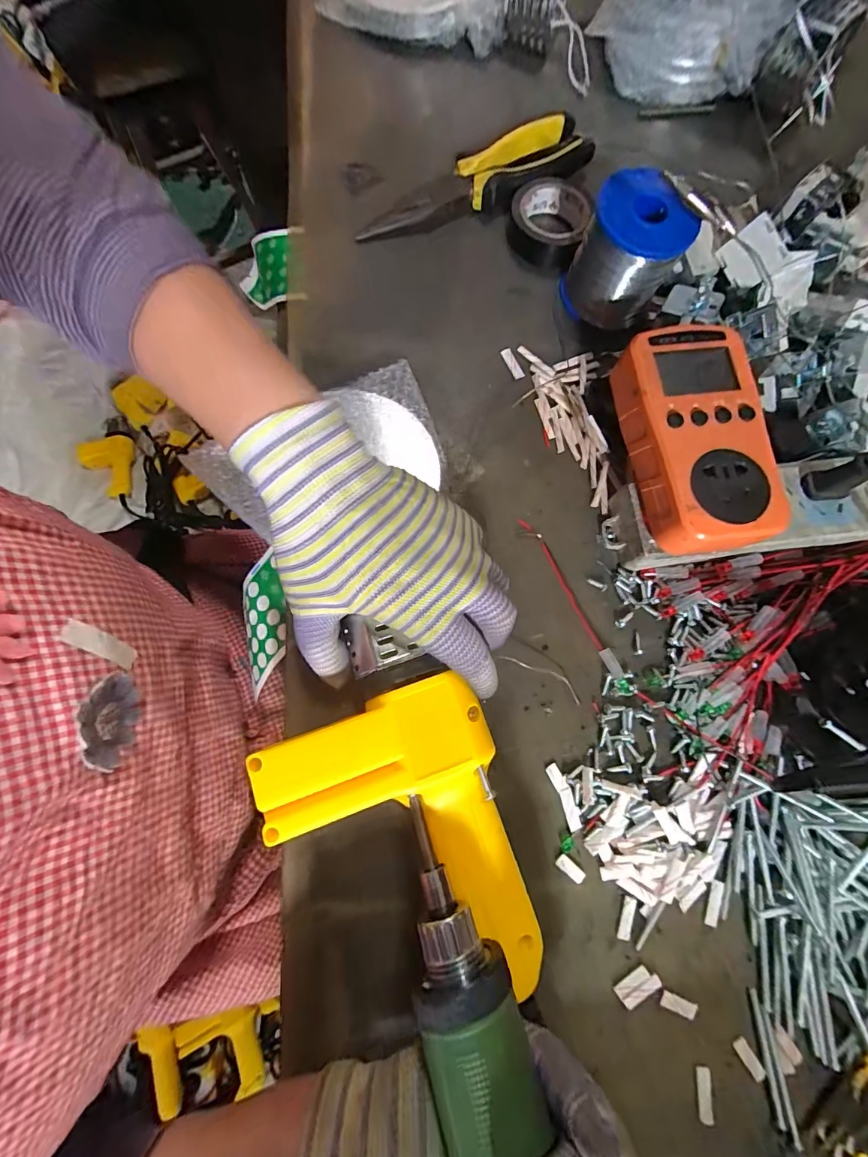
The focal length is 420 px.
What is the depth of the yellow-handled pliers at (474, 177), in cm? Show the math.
Edges: (356, 242), (576, 132)
True span across the line of sight: about 18.7 cm
Apparent span = sqrt((576 - 356)^2 + (242 - 132)^2) = 246 px
Depth = focal length * true span / apparent span = 420 * 18.7 / 246 = 31.9 cm
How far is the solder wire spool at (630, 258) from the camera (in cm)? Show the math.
Edges: (668, 179), (584, 323)
True span across the line of sight: about 11.4 cm
Apparent span = sqrt((668 - 584)^2 + (323 - 179)^2) = 167 px
Depth = focal length * true span / apparent span = 420 * 11.4 / 167 = 28.7 cm
